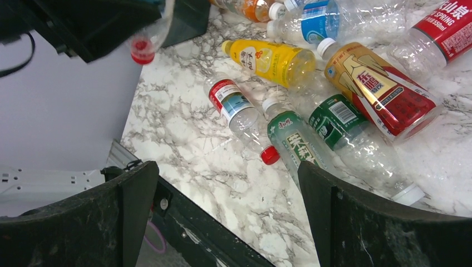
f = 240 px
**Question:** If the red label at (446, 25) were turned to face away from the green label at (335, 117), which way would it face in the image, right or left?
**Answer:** right

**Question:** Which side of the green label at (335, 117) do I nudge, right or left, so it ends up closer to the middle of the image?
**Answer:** right

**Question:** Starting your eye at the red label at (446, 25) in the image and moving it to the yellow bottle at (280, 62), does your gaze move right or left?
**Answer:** left

